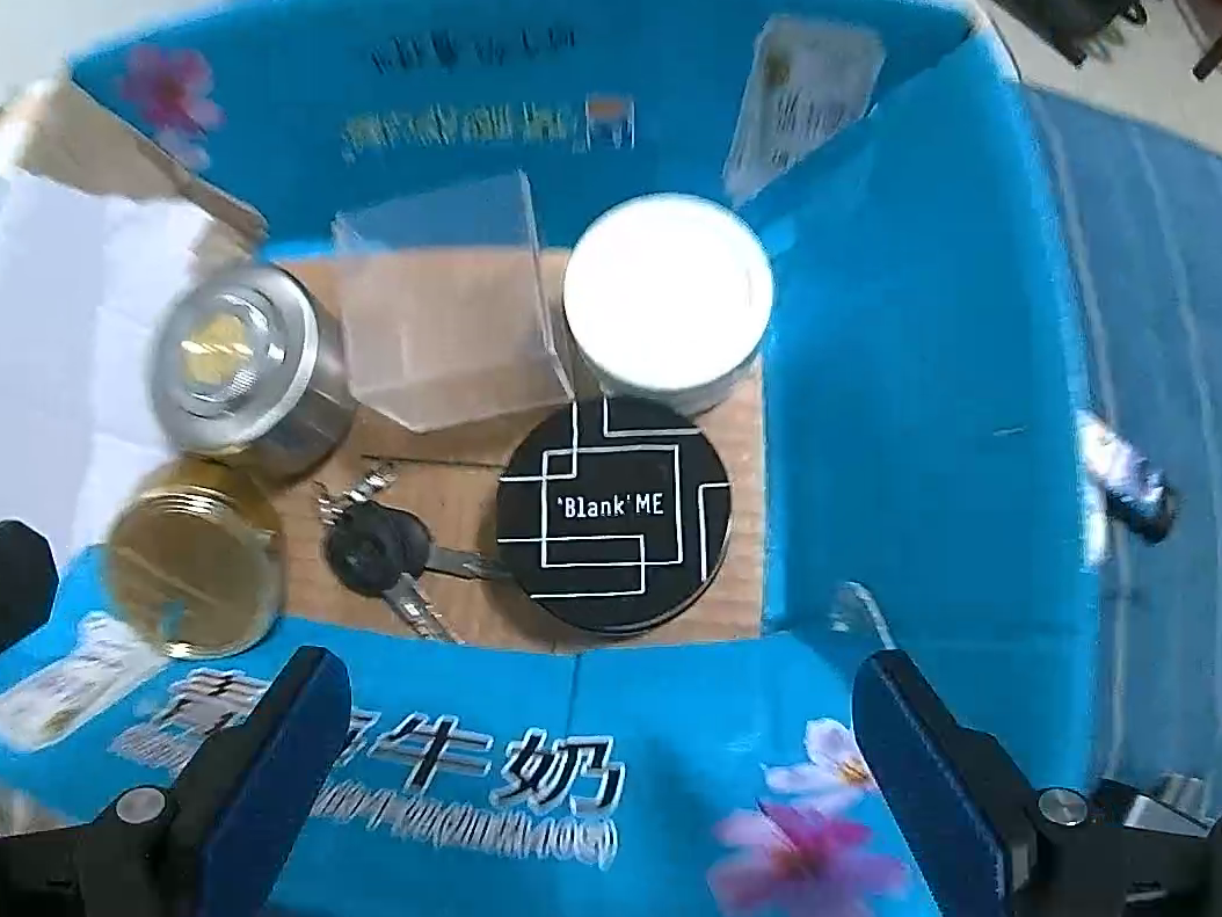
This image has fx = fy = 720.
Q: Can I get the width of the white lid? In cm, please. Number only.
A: 6.7
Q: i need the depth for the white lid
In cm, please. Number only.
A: 22.4
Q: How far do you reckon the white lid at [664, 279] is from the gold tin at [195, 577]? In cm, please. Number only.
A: 18.2
